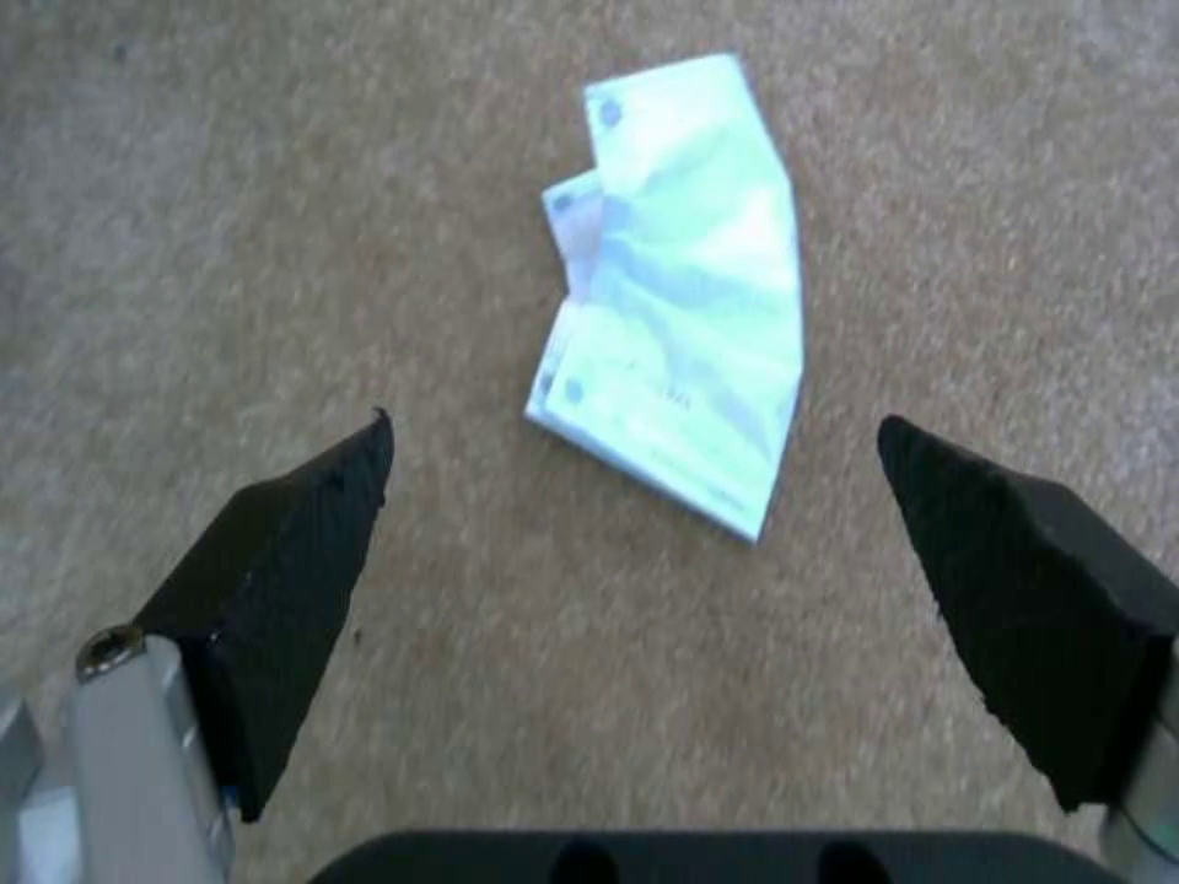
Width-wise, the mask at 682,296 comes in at 8.6 centimeters.
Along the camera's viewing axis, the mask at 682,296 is 21.1 centimeters out.
